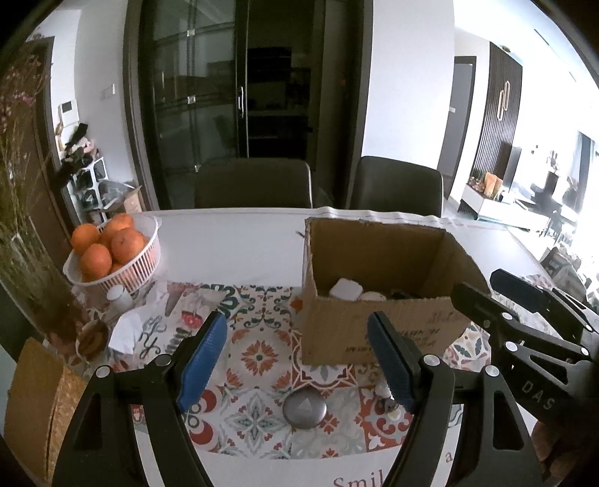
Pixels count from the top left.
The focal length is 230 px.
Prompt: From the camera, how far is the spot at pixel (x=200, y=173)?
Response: The depth is 65.6 centimetres.

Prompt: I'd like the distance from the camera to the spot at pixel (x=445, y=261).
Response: The depth is 31.9 centimetres.

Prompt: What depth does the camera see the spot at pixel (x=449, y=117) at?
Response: That's 240.2 centimetres.

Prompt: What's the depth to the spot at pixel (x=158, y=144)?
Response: 130.2 centimetres or so.

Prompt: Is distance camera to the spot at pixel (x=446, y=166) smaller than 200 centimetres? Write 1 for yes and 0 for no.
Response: 0

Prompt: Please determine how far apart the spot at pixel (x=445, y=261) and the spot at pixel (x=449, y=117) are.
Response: I'd say 355.2 centimetres.

